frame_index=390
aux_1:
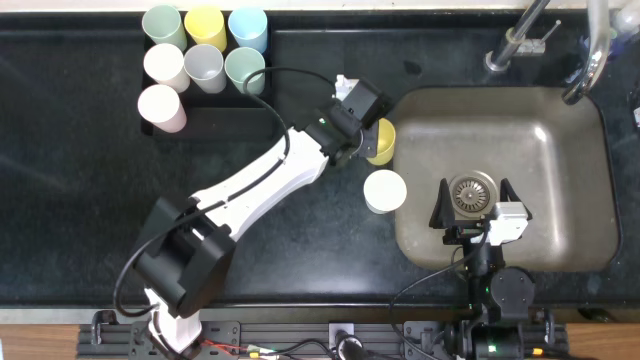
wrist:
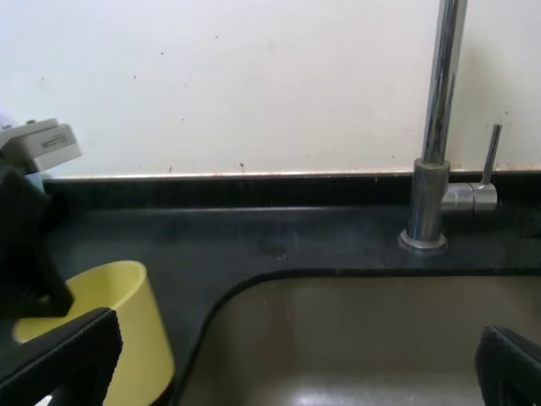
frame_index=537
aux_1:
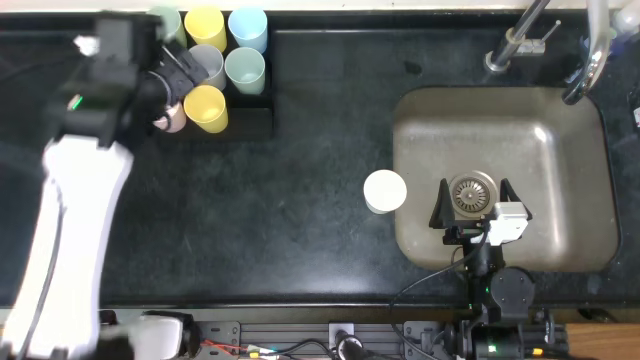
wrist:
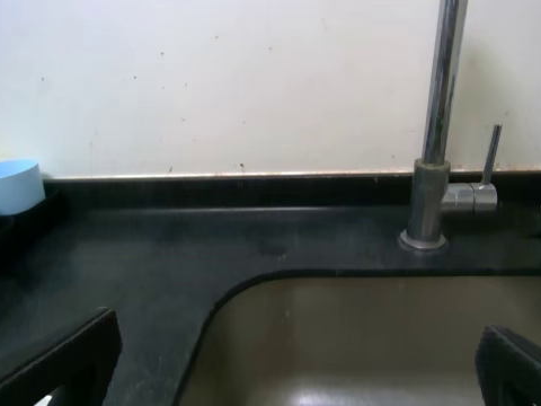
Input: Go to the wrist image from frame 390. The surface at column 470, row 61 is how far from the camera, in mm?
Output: 419
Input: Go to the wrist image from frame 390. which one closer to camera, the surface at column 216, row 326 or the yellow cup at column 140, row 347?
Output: yellow cup at column 140, row 347
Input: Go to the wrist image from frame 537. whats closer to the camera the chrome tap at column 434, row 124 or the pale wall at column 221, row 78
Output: chrome tap
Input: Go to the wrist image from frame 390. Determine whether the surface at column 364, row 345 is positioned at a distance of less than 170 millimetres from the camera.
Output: Nope.
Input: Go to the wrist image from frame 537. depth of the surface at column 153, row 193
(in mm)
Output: 512
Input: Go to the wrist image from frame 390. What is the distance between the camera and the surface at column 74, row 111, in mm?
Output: 490
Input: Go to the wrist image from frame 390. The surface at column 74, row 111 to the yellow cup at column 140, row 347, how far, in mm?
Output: 375
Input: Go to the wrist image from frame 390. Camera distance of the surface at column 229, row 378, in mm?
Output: 344
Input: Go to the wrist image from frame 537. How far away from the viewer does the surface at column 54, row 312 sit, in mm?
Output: 363
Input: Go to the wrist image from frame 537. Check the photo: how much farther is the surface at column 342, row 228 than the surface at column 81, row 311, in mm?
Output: 87
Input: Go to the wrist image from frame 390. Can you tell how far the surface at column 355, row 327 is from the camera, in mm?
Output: 390
